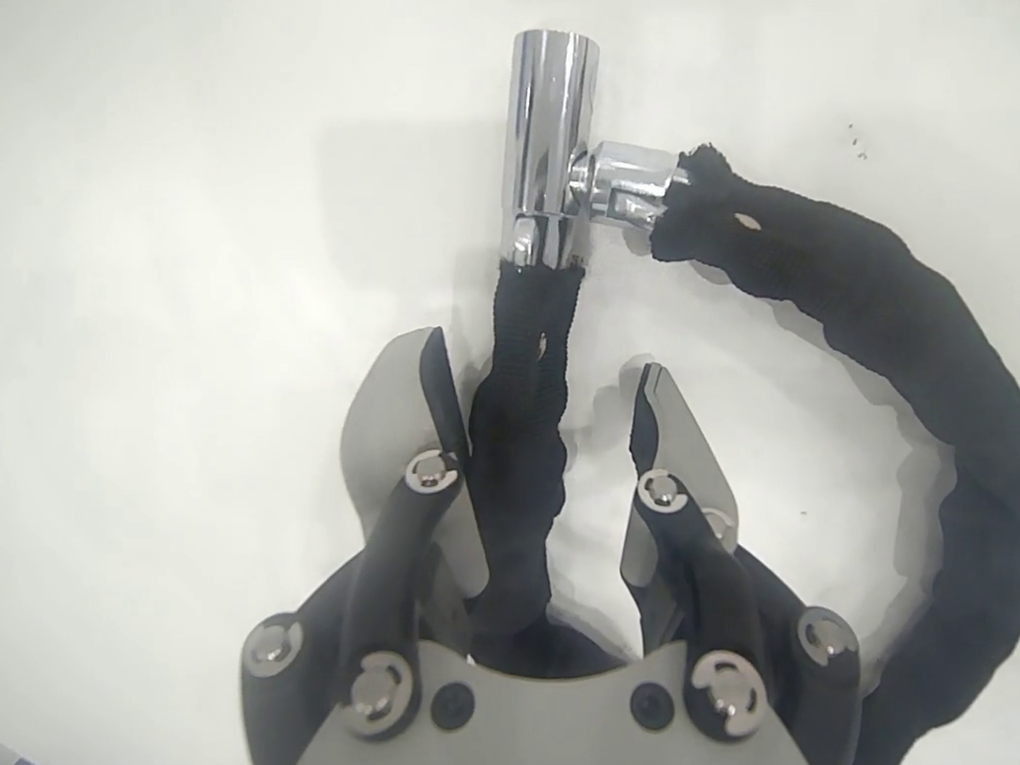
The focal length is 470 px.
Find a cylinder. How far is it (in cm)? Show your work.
Location: (555, 66)
Edge pixels: (540, 264), (556, 32)
Apparent size = √((556 - 540)² + (264 - 32)²) = 233 px
Physical size ≈ 4.4 cm
Depth = focal length × physical size / apparent size = 470 × 4.4 / 233 = 8.9 cm
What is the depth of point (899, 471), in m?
0.14
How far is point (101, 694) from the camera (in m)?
0.20
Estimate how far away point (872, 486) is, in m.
0.14
